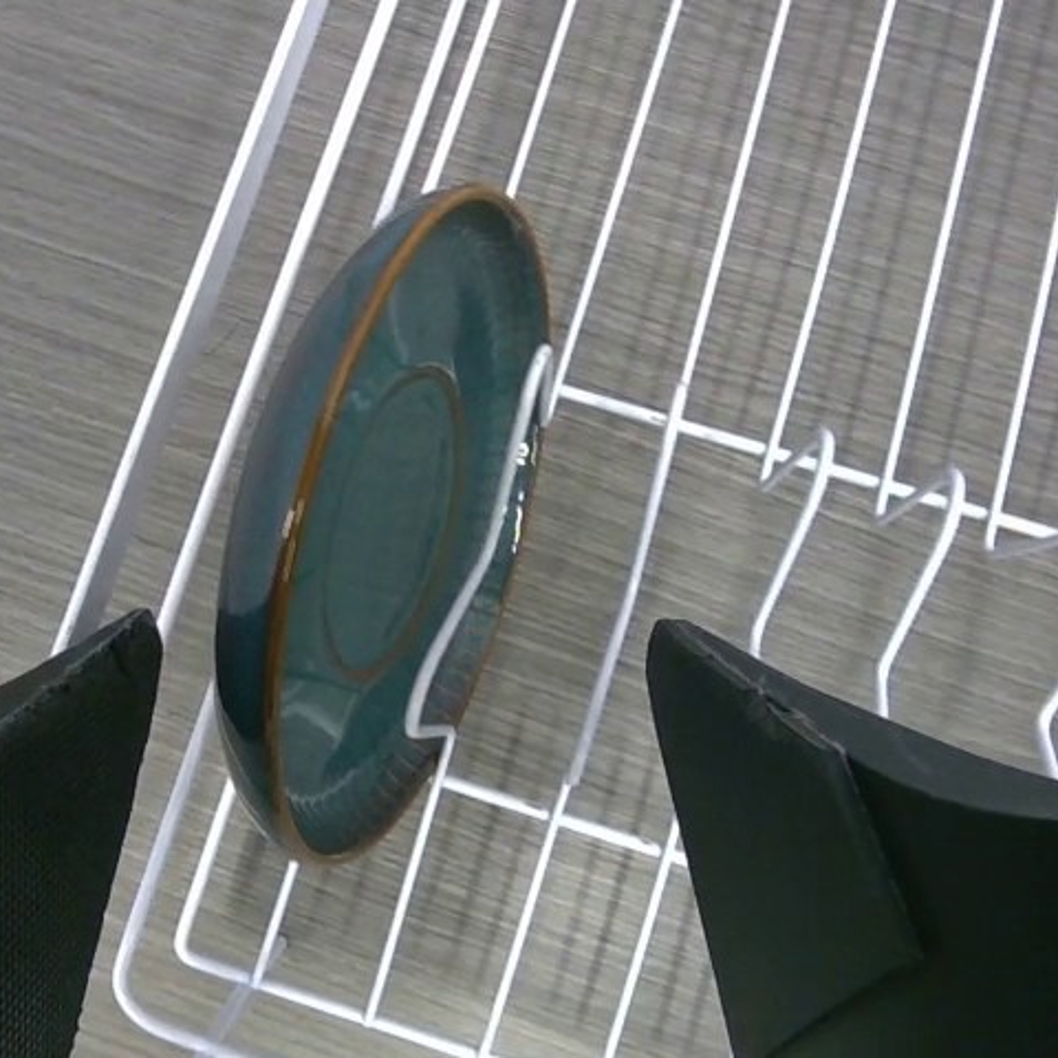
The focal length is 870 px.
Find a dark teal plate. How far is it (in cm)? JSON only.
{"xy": [382, 439], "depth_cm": 17.2}
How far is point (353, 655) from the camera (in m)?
0.181
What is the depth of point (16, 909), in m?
0.094
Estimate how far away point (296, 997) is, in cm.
23.3
